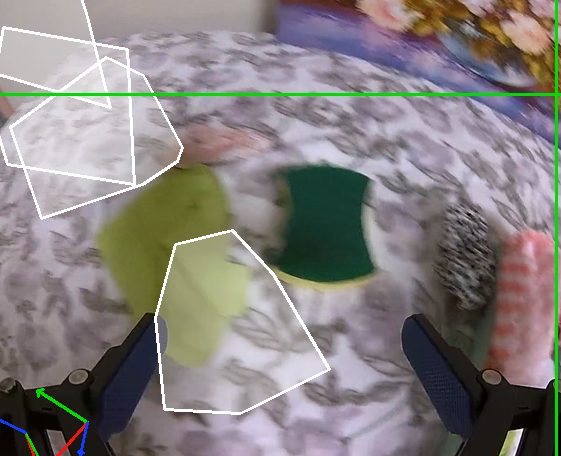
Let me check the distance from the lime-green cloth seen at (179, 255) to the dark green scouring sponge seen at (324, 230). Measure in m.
Measured point to point, the lime-green cloth seen at (179, 255) and the dark green scouring sponge seen at (324, 230) are 0.115m apart.
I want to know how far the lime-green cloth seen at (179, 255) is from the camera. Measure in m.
Along the camera's viewing axis, the lime-green cloth seen at (179, 255) is 0.218m out.
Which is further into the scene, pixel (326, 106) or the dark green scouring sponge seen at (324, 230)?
From the camera's viewpoint, the farther of pixel (326, 106) and the dark green scouring sponge seen at (324, 230) is pixel (326, 106).
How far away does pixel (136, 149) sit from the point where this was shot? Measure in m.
In this image, the depth of pixel (136, 149) is roughly 0.287m.
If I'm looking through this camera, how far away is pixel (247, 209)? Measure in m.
The estimated depth of pixel (247, 209) from the camera is 0.252m.
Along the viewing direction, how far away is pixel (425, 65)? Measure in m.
The distance from the camera to pixel (425, 65) comes out to 0.327m.
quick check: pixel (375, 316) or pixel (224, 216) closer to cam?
Of pixel (375, 316) and pixel (224, 216), the lower depth value goes to pixel (375, 316).
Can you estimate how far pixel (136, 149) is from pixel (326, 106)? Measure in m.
Pixel (326, 106) and pixel (136, 149) are 0.222m apart.
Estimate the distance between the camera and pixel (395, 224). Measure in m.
The distance from the camera to pixel (395, 224) comes out to 0.243m.
